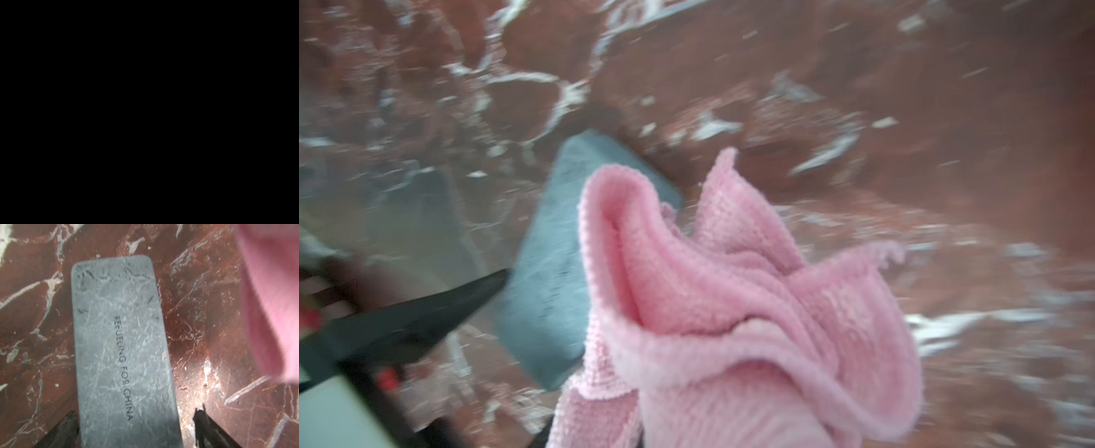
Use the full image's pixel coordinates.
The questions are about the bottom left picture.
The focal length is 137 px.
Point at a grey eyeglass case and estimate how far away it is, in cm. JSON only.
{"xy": [122, 352], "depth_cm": 9.5}
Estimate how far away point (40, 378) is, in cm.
12.1
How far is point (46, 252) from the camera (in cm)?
14.4
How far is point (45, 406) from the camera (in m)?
0.117
